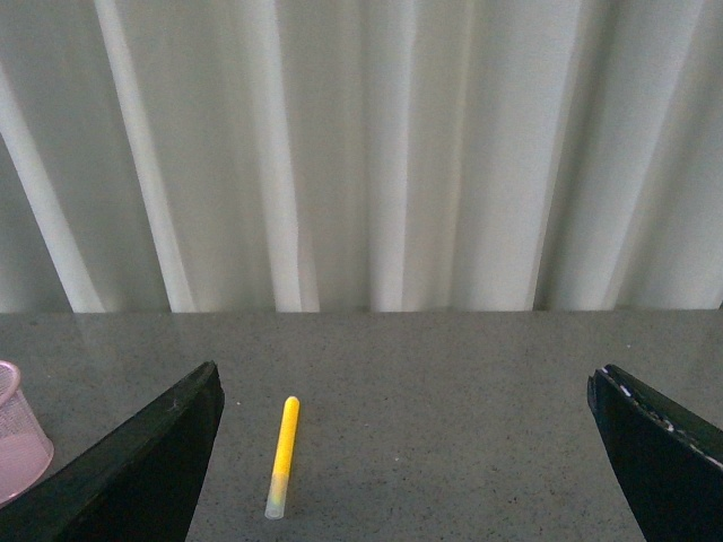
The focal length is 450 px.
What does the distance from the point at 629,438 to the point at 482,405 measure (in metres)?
0.423

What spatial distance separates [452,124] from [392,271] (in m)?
0.206

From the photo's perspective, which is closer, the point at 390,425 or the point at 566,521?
the point at 566,521

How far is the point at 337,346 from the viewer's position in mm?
585

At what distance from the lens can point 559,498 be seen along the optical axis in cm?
38.8

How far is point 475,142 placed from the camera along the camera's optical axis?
1.864 ft

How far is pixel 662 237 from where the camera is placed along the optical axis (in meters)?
0.629

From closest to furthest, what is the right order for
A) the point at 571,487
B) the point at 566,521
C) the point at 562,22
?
the point at 566,521 < the point at 571,487 < the point at 562,22

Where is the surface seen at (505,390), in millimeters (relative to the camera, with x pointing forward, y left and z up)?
(507, -162, -129)

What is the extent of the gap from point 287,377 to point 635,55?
1.759 ft

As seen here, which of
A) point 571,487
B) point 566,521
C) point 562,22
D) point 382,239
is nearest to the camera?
point 566,521

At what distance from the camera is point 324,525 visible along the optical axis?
1.218ft

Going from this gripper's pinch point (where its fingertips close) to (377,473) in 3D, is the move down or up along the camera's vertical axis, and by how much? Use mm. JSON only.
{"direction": "down", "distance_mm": 160}

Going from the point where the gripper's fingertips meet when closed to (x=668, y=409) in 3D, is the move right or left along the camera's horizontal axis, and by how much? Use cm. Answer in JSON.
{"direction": "right", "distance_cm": 4.7}

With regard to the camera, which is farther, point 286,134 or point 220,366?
point 220,366

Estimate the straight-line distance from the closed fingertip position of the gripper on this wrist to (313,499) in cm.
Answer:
34.3

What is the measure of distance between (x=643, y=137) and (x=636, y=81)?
62mm

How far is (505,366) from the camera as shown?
0.542 metres

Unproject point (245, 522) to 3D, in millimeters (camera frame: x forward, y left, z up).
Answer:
(375, 98, -207)

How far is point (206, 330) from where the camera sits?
2.037 feet

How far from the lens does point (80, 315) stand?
2.151 feet

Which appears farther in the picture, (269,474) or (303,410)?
(303,410)

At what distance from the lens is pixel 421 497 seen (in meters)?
0.392

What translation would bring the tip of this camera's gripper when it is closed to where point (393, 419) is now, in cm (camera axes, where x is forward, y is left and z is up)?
(37.2, -2.5, -12.8)

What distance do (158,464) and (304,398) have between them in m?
0.439

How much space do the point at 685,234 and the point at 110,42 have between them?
0.743 m

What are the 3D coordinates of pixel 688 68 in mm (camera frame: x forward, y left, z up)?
(475, -348, 222)
